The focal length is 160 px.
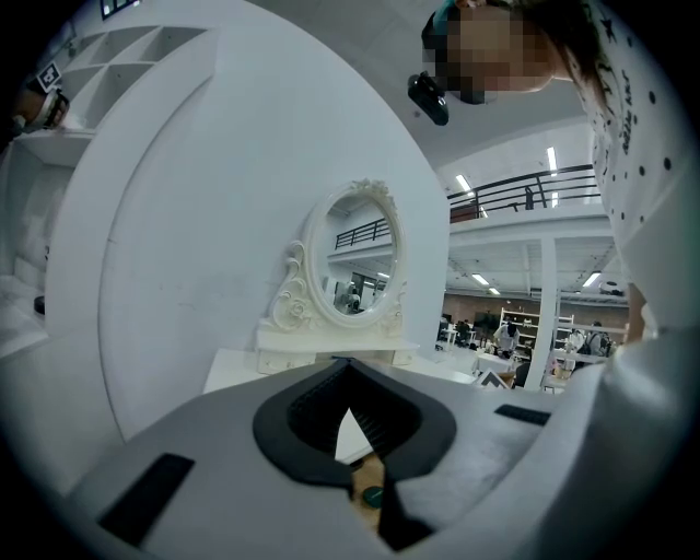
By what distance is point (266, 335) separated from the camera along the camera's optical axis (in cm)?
48.5

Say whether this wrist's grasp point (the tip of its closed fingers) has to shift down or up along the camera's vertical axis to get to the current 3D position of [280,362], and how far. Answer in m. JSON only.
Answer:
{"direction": "down", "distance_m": 0.178}

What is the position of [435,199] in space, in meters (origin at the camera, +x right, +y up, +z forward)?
(0.694, 0.658, 1.164)

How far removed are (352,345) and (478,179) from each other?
5.540m

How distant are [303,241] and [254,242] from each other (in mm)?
175

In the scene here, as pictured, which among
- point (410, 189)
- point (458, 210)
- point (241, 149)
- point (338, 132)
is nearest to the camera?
point (241, 149)

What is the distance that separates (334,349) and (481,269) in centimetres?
533.0

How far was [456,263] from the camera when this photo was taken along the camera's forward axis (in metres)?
4.217

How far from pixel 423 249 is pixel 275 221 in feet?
2.973

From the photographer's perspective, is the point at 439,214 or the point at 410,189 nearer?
the point at 410,189

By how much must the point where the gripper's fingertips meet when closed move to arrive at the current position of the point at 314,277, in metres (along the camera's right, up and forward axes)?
(-0.136, 0.068, 0.485)

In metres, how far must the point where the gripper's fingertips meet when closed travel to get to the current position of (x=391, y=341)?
0.730

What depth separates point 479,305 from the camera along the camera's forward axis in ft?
17.550

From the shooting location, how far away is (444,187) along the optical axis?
4.292m

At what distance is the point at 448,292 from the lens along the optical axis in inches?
230.13

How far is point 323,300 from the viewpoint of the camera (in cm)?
61.8

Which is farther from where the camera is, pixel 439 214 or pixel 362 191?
pixel 439 214

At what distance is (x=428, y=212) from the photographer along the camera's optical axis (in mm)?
1081

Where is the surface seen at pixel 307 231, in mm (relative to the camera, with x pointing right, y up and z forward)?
(-153, 184, 583)

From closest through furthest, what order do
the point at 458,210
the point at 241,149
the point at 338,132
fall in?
the point at 241,149 → the point at 338,132 → the point at 458,210

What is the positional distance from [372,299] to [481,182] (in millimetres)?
5366

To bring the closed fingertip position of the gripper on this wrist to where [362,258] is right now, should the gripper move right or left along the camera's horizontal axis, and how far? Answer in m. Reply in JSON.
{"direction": "right", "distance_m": 0.054}

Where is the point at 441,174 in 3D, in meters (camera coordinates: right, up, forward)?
(2.613, 3.049, 3.880)

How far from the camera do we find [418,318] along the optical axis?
1.020 metres

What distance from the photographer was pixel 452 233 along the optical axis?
9.722ft

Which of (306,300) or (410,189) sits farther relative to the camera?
(410,189)

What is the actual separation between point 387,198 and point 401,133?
2.312ft
